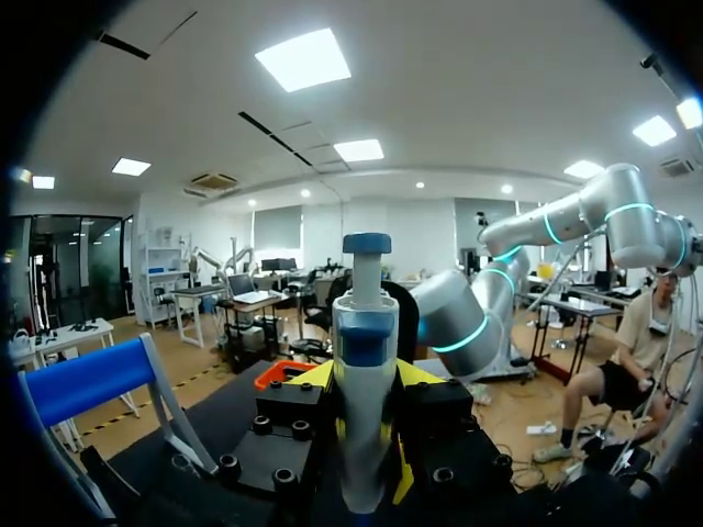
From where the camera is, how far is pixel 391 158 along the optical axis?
3232mm

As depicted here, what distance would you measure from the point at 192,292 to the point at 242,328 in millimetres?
969

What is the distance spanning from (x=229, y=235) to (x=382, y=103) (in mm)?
5131

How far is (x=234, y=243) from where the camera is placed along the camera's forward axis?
2.815 m

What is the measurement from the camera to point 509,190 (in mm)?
3857

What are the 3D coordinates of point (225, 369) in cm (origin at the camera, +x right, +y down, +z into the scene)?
(-144.9, 100.7, 202.1)

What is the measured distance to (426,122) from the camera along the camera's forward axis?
211.4 cm

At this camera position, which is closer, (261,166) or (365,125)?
(365,125)

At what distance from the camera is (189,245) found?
3.971m

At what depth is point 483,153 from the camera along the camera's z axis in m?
2.657

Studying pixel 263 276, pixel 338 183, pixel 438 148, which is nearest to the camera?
pixel 438 148

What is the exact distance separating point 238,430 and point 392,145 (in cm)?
325.2

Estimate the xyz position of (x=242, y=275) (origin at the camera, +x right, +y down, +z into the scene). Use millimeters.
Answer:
(-1276, 5, 2249)

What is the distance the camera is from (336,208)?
5.453 metres

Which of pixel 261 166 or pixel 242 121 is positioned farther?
pixel 261 166

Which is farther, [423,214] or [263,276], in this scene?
[263,276]

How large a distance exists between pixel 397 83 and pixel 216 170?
303.2cm

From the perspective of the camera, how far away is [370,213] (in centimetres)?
528.1

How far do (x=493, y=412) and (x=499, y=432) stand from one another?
242mm

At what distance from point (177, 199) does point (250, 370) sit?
5.046m

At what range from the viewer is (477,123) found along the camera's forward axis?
195.6 cm

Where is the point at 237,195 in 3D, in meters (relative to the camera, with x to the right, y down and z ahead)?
(-2.571, -1.625, 4.130)

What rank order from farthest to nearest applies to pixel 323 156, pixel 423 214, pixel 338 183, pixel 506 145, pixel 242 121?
1. pixel 423 214
2. pixel 338 183
3. pixel 323 156
4. pixel 506 145
5. pixel 242 121
